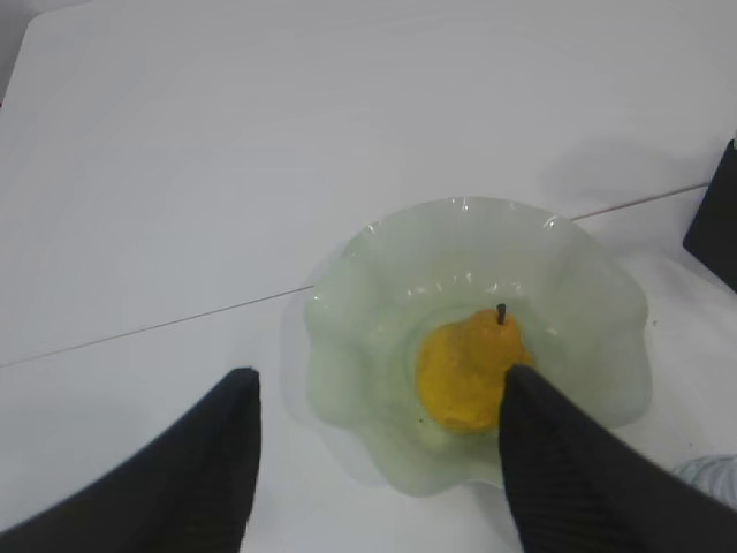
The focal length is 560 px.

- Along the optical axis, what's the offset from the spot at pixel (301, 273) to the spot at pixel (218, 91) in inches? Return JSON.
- {"answer_in": 7.3}
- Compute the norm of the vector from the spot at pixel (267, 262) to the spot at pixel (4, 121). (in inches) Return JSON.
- {"answer_in": 17.1}
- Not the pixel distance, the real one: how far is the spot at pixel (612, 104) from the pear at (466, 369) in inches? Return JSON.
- {"answer_in": 14.2}
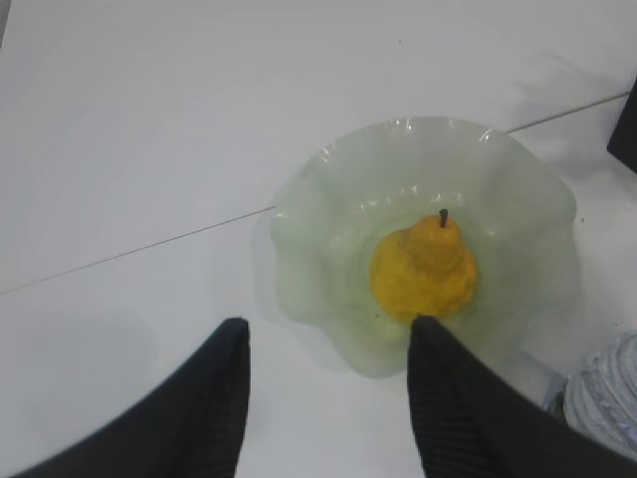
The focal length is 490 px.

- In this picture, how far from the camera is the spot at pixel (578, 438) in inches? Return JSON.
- {"answer_in": 2.8}
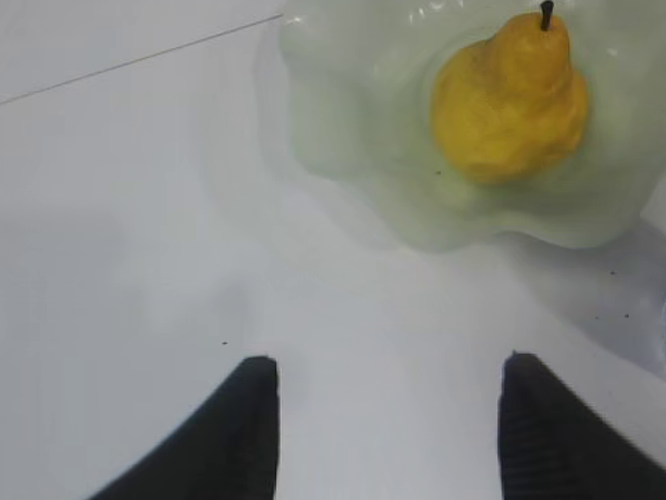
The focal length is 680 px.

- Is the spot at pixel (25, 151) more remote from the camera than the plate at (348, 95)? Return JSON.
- {"answer": true}
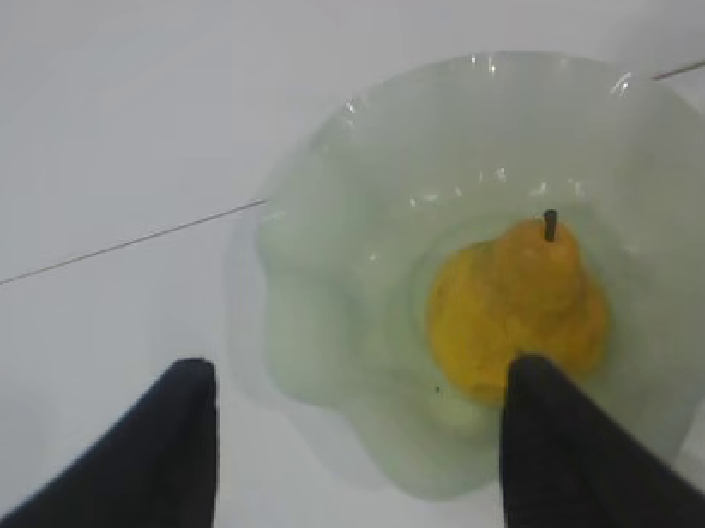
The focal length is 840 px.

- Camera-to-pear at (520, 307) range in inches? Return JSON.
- {"answer_in": 12.9}
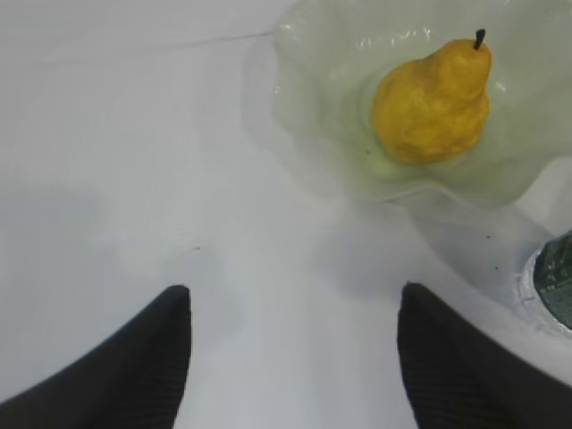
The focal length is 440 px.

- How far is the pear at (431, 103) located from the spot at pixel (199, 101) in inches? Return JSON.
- {"answer_in": 7.3}
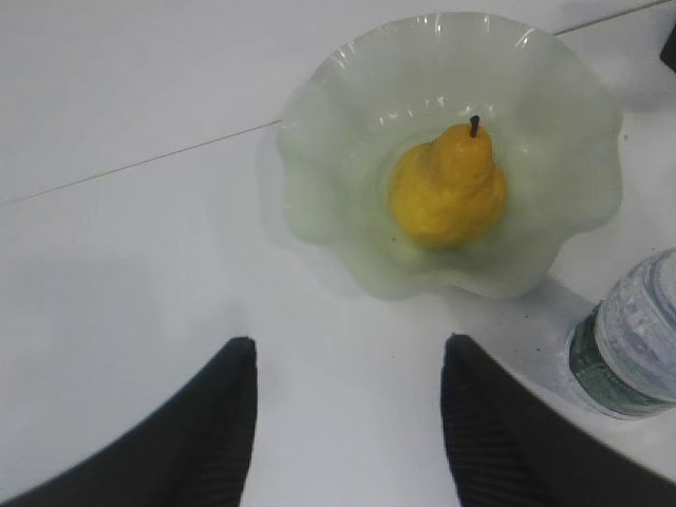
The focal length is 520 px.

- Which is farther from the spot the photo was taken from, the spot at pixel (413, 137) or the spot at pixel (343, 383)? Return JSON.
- {"answer": "spot at pixel (413, 137)"}
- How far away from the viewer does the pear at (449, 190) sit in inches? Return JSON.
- {"answer_in": 12.0}
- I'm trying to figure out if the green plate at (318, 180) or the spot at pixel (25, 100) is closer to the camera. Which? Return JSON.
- {"answer": "green plate at (318, 180)"}
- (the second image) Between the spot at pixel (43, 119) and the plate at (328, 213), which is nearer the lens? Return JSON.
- {"answer": "plate at (328, 213)"}
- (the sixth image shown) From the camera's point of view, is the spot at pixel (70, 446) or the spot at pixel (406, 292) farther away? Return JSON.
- {"answer": "spot at pixel (70, 446)"}
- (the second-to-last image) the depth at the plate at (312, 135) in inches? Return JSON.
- {"answer_in": 11.3}
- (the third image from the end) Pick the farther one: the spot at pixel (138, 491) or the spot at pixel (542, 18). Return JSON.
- {"answer": "spot at pixel (542, 18)"}
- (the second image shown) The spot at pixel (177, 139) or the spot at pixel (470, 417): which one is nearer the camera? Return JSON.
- {"answer": "spot at pixel (470, 417)"}
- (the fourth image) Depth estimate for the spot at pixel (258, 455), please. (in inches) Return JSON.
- {"answer_in": 15.4}
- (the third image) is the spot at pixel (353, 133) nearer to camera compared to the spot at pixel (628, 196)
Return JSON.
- {"answer": false}
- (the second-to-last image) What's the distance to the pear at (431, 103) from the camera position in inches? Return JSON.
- {"answer_in": 10.6}
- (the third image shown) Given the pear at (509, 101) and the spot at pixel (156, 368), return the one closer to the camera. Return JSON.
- {"answer": "pear at (509, 101)"}
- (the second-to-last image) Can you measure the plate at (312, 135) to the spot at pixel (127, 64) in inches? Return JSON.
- {"answer_in": 7.8}
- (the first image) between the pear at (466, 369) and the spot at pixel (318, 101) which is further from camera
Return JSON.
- {"answer": "spot at pixel (318, 101)"}
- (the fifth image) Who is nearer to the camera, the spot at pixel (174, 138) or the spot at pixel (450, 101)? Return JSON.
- {"answer": "spot at pixel (450, 101)"}
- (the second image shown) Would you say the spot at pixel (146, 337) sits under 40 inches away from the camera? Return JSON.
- {"answer": true}
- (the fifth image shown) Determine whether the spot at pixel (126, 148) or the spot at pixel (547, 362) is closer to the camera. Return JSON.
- {"answer": "spot at pixel (547, 362)"}
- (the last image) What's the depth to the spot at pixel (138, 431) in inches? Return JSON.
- {"answer_in": 3.2}
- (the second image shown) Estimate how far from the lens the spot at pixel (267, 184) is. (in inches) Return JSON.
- {"answer_in": 19.0}
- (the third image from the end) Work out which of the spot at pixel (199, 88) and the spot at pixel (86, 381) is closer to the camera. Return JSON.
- {"answer": "spot at pixel (86, 381)"}
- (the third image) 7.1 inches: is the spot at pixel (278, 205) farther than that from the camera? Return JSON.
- {"answer": true}
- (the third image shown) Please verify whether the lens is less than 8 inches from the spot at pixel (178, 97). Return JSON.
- {"answer": false}
